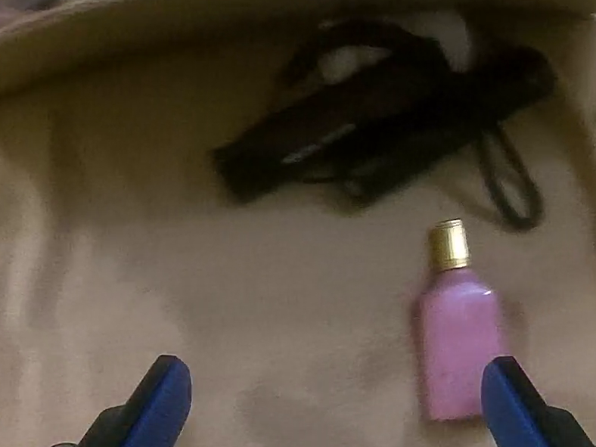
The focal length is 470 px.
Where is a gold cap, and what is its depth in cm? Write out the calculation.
Position in the image: (451, 246)
Edges: (444, 221), (451, 268)
Size in pixels = sqrt((451 - 444)^2 + (268 - 221)^2) = 48 px
Real size: about 1.5 cm
Depth = focal length * real size / size in pixels = 470 * 1.5 / 48 = 14.7 cm
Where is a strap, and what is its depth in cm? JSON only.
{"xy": [526, 206], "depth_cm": 14.6}
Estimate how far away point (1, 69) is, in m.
0.099
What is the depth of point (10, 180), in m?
0.140
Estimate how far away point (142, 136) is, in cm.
14.4
